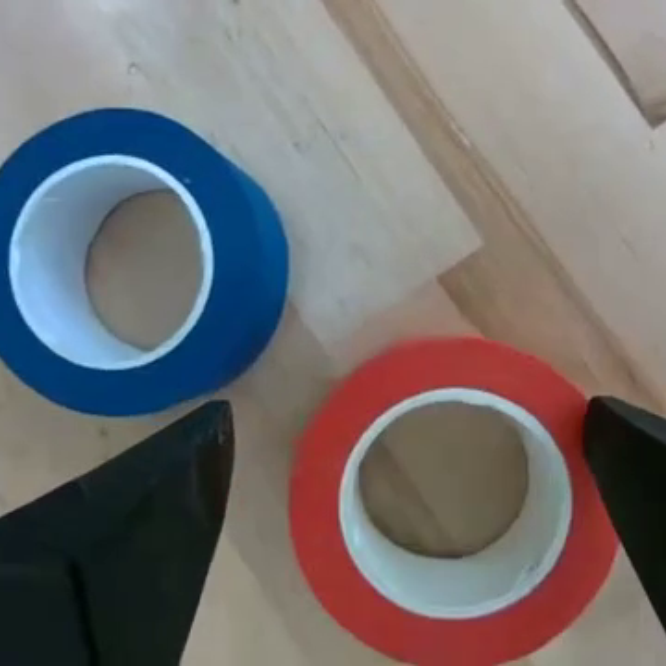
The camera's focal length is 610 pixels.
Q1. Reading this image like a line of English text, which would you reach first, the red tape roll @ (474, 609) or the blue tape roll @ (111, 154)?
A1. the blue tape roll

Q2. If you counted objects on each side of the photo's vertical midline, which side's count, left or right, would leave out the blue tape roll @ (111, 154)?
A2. right

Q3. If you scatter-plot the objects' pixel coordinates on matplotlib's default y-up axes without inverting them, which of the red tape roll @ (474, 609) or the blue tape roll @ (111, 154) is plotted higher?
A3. the red tape roll

